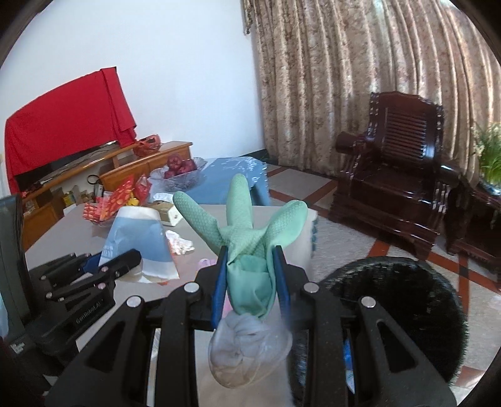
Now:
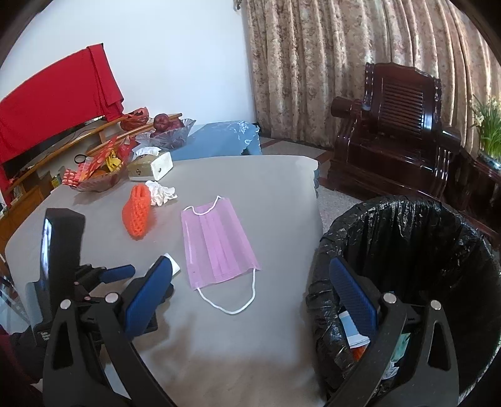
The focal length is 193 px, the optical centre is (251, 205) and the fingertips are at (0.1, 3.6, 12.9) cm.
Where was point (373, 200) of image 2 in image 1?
[353, 263]
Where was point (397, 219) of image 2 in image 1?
[374, 276]
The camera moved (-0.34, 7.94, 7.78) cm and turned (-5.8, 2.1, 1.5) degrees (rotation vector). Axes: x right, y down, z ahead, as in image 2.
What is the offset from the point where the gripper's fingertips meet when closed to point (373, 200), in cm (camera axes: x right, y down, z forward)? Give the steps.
Match in image 1: (353, 263)
Lens distortion: too large to triangulate
Estimated depth ≈ 25.4 cm
Right of the camera ≈ 18.7 cm
Down from the camera ≈ -0.7 cm
Offset = (right, down, depth) − fingertips = (18.7, -0.7, 25.4) − (0.1, 3.6, 12.9) = (18.6, -4.3, 12.5) cm
Between the fingers? no
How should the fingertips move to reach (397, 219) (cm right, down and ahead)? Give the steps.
Match in image 1: (374, 276)
Lens distortion: too large to triangulate
Estimated depth ≈ 24.5 cm
Right of the camera ≈ 23.6 cm
Down from the camera ≈ 2.3 cm
Offset = (right, down, depth) − fingertips = (23.6, 2.3, 24.5) − (0.1, 3.6, 12.9) = (23.5, -1.3, 11.6) cm
Between the fingers? no
